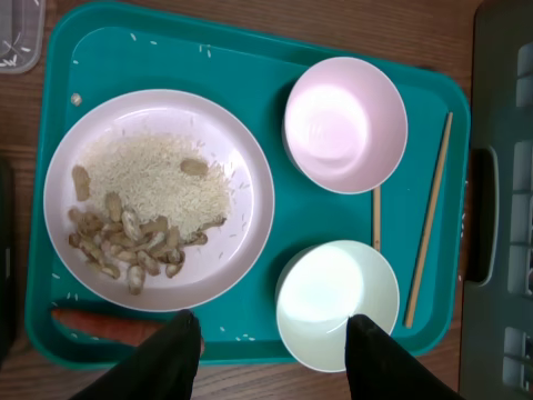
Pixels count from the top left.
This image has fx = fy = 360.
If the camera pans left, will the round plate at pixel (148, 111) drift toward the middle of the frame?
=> yes
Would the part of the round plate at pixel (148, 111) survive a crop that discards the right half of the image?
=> yes
